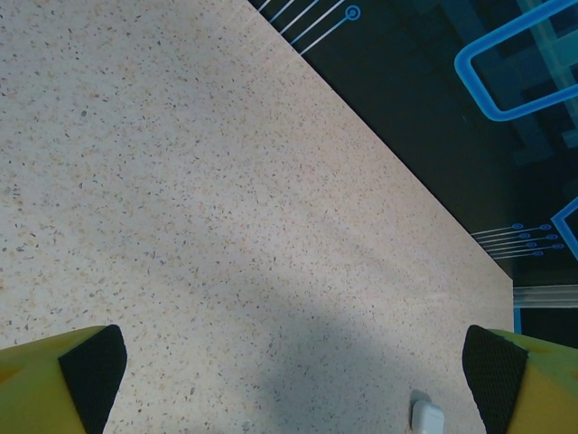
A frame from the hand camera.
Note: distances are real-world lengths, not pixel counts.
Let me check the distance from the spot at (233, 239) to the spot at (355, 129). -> about 272 millimeters
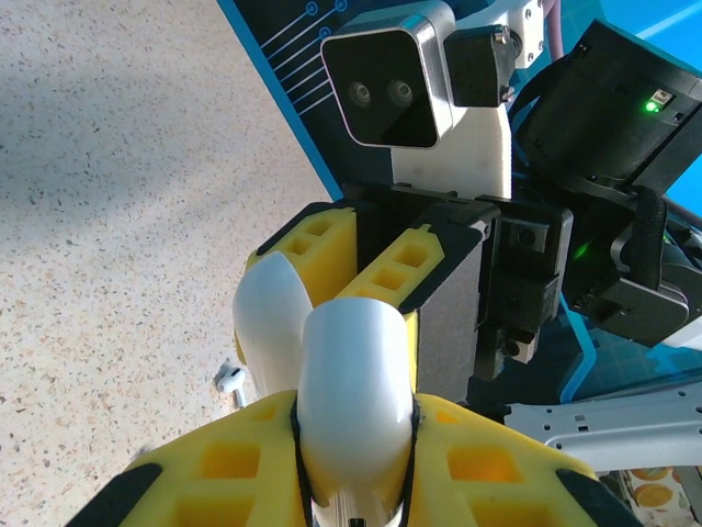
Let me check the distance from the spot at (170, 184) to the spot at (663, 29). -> about 526 millimeters
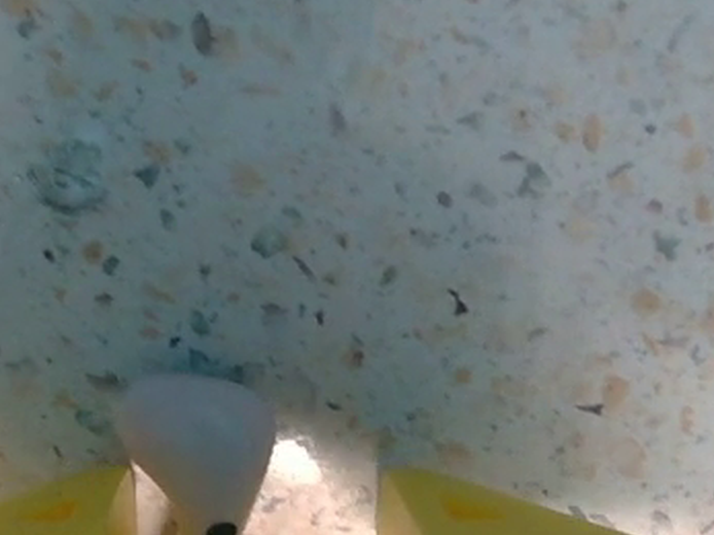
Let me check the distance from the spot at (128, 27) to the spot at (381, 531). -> about 62 millimeters
